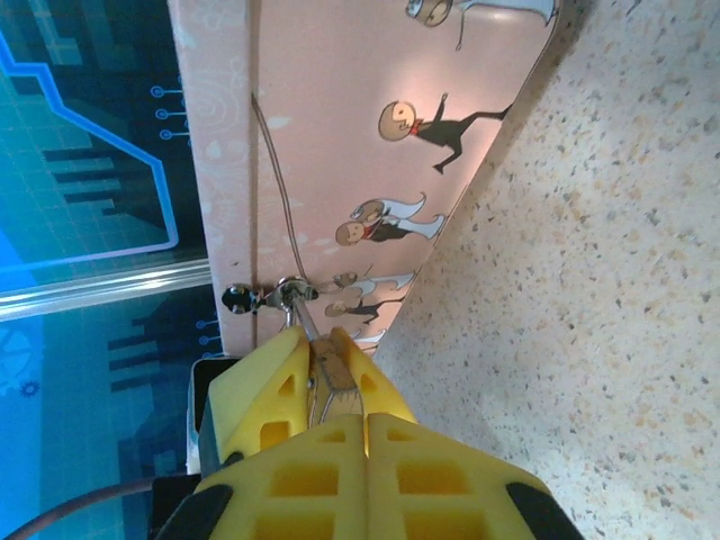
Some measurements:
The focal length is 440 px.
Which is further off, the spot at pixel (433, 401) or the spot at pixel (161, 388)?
the spot at pixel (161, 388)
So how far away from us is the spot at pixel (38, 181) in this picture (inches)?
26.3 inches
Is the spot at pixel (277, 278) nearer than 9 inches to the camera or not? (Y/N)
Y
